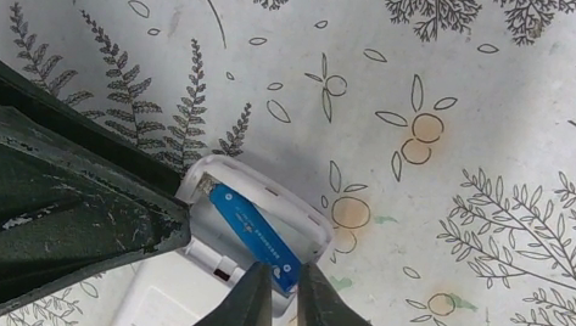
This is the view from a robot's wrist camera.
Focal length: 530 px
Question: How far off is the surface at column 340, row 243 from the surface at column 446, row 122 in centimetres? Answer in JSON.
Answer: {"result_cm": 5.2}

Question: In this picture, how far from the camera is the surface at column 82, row 163 in centimetres? Answer in JSON.
Answer: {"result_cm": 14.2}

Question: how far apart the surface at column 518, row 218 and the surface at column 245, row 247
(in centimetres) Answer in JSON.
Answer: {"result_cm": 8.6}

Question: What's the spatial distance between the surface at column 126, row 279 and the surface at column 421, row 112 in centimetres? Answer in JSON.
Answer: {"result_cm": 12.6}

Question: From this vantage point, how far off is the surface at column 518, row 218 in centimetres? Answer in JSON.
Answer: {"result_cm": 16.2}

